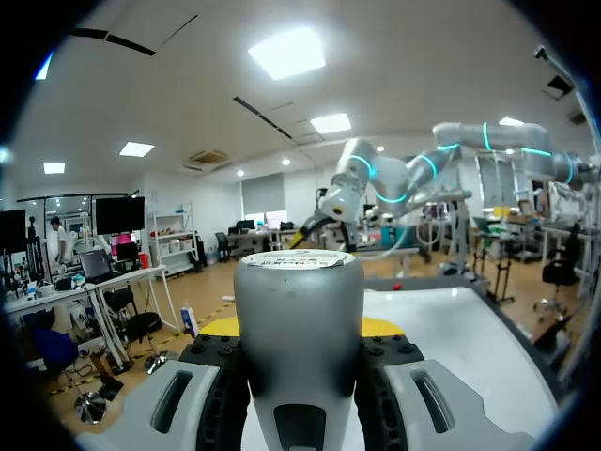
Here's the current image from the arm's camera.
Pick the nearer of pixel (315, 360) and pixel (201, 247).
pixel (315, 360)
Is the probe @ (298, 318) more than 0.092 metres from where the picture was taken?
no
depth of pixel (439, 307)
I need it in m. Round it.
0.5
Please tell me the depth of pixel (288, 121) as seen from the camera. I need it in m. Round it.
2.9
depth of pixel (158, 302)
I need it in m. Round it.
2.3
